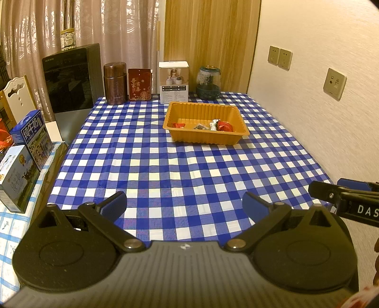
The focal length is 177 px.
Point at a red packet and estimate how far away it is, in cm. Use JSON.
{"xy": [224, 126], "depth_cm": 61.4}
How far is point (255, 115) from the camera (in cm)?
76.9
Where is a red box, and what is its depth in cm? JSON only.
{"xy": [139, 84], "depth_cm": 76.1}
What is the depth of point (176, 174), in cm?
46.5
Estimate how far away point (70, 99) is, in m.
0.874
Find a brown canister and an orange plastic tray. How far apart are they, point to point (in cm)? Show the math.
Brown canister: at (115, 83), depth ≈ 71.4 cm
Orange plastic tray: at (206, 137), depth ≈ 55.3 cm
Difference across the image ≈ 46.1 cm
Depth difference = 71.4 − 55.3 = 16.1 cm
Straight-line distance = √(difference across the image² + depth difference²) = √(46.1² + 16.1²) = 48.8 cm
